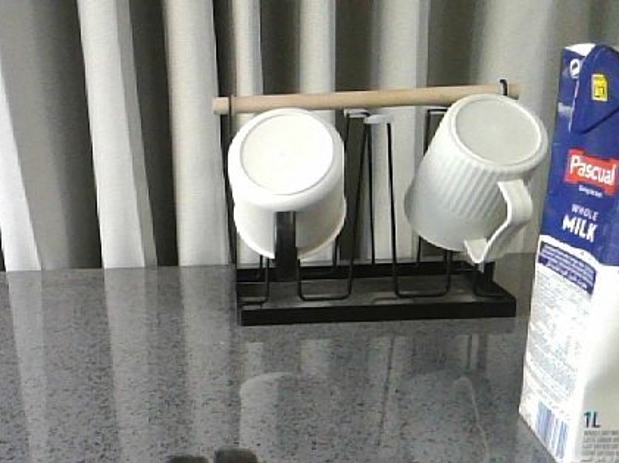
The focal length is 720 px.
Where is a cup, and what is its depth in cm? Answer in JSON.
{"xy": [468, 202], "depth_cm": 52.8}
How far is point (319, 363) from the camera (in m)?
0.501
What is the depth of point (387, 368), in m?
0.491
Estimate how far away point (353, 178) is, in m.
0.698
